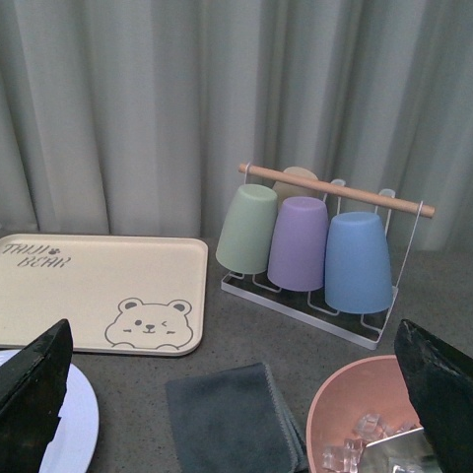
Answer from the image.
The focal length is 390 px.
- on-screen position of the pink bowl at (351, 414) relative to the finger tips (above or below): Below
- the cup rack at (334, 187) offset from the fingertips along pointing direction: 15.6 inches
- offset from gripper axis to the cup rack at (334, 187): Right 6.8 inches; down 4.9 inches
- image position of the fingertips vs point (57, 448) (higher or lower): Higher
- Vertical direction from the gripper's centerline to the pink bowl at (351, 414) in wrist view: Down
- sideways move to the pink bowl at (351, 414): Right 5.4 inches
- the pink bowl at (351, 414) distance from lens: 14.3 inches
